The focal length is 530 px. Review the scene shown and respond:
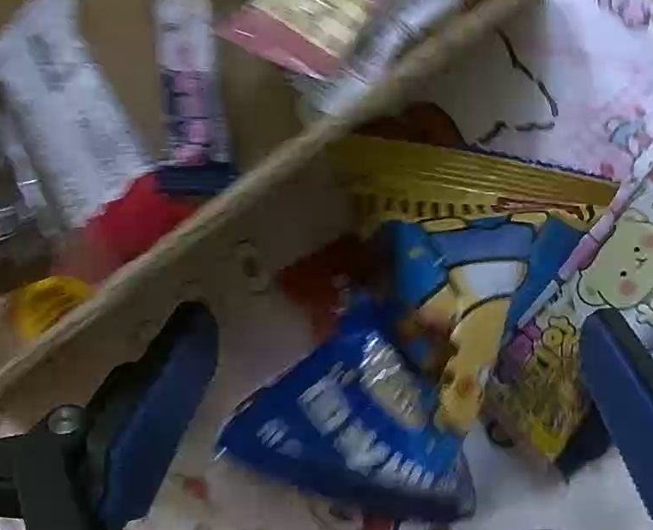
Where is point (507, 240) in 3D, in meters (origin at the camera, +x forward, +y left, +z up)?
(0.114, -0.040, 0.005)

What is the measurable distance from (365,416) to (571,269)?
7.0cm

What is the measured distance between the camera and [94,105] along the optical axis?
155 mm

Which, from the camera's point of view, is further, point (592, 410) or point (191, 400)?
point (592, 410)

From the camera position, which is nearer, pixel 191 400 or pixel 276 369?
pixel 191 400

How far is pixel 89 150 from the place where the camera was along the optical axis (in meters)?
0.157

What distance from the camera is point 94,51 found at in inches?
6.27

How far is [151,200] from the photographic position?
159mm

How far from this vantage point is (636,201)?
0.133 metres

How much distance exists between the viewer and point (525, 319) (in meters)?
0.137

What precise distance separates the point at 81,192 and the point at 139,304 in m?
0.043

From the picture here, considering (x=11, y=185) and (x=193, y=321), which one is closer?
(x=193, y=321)

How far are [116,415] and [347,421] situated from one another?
0.052 m

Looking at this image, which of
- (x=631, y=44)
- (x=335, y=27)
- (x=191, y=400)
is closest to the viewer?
(x=191, y=400)

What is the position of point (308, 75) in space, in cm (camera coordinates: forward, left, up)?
(12.4, 0.5, 4.6)

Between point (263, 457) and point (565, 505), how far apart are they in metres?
0.093

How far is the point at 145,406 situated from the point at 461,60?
14.2 cm

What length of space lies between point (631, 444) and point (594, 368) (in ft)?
0.075

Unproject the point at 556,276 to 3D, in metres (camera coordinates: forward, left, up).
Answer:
(0.138, -0.063, -0.005)

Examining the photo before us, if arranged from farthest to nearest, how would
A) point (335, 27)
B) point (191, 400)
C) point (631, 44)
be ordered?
point (631, 44), point (335, 27), point (191, 400)

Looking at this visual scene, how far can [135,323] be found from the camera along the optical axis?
176mm

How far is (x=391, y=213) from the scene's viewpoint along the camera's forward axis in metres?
0.122

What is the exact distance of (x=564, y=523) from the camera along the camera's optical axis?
139 millimetres
